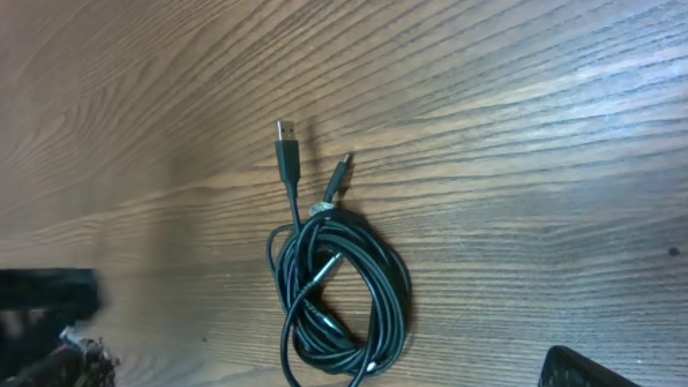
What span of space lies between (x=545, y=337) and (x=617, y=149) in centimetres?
10.2

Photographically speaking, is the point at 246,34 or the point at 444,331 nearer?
the point at 444,331

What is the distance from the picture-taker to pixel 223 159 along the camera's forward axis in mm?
356

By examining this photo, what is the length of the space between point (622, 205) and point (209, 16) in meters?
0.31

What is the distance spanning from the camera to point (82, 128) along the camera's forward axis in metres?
0.48

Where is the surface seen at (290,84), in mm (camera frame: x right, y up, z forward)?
(-38, 77, 309)

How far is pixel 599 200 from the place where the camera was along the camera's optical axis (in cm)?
21.2

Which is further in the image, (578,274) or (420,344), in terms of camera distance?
(420,344)

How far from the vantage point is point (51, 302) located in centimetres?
21.4

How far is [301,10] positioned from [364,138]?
3.92 inches

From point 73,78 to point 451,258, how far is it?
0.46 meters

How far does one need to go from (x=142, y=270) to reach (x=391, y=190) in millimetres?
301

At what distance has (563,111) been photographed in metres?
0.22

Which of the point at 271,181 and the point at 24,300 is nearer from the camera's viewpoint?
the point at 24,300

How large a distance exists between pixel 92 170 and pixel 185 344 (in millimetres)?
223

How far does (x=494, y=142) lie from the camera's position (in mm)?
237

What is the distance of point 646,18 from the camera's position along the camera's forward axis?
19.6cm

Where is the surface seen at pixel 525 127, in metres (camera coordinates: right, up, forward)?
(0.093, 0.034, 0.228)

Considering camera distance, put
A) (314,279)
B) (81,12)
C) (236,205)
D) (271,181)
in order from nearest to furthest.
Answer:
1. (314,279)
2. (271,181)
3. (236,205)
4. (81,12)

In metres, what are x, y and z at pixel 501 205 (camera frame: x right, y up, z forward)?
(0.084, -0.007, 0.238)

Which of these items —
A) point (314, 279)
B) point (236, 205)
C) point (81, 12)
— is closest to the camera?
point (314, 279)

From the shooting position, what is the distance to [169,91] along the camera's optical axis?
386 millimetres

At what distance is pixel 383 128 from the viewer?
273mm
